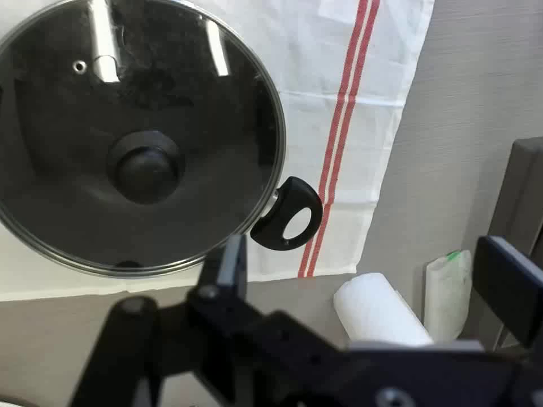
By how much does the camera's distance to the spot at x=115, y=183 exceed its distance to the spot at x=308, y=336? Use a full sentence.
Seen from the camera, the spot at x=115, y=183 lies further off than the spot at x=308, y=336 by about 8.7 inches.
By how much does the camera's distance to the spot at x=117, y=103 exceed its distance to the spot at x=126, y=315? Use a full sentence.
Seen from the camera, the spot at x=117, y=103 lies further off than the spot at x=126, y=315 by about 8.2 inches.
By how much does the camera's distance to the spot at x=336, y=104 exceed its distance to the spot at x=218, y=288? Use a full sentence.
Seen from the camera, the spot at x=336, y=104 lies further off than the spot at x=218, y=288 by about 14.8 inches.
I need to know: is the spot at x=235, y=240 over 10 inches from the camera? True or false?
False
